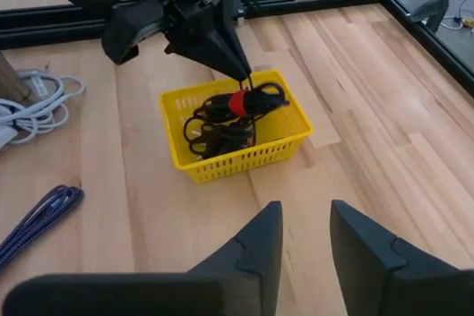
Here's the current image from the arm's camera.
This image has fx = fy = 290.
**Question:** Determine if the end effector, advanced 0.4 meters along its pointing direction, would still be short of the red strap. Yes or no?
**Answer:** No

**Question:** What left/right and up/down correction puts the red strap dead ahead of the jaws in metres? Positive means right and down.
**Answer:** -0.059, -0.007

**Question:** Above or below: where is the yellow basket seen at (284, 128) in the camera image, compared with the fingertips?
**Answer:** Above

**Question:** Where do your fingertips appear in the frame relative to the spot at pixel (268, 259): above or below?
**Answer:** Above

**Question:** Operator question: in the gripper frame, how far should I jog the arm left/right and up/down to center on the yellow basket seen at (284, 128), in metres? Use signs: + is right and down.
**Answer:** -0.007, 0.034

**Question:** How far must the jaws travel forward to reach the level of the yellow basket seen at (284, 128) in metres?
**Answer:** 0.268

